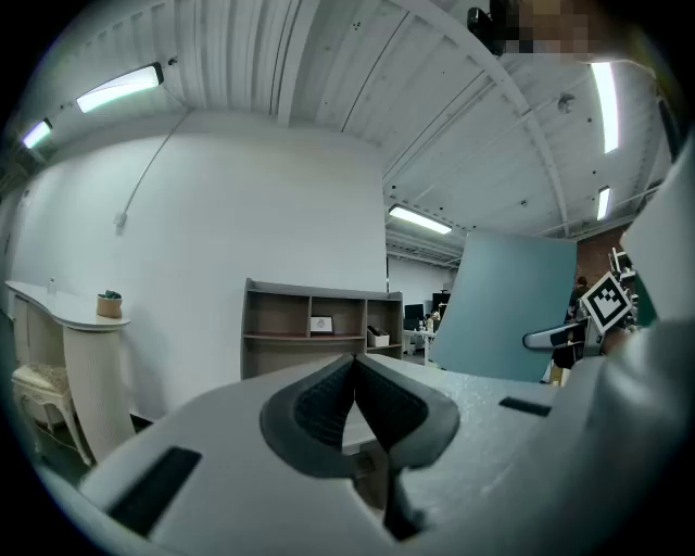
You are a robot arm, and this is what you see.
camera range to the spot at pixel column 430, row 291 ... 446.9cm
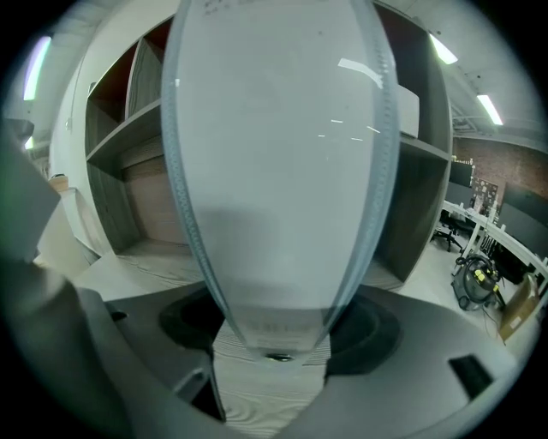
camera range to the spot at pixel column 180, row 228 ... 34.6cm
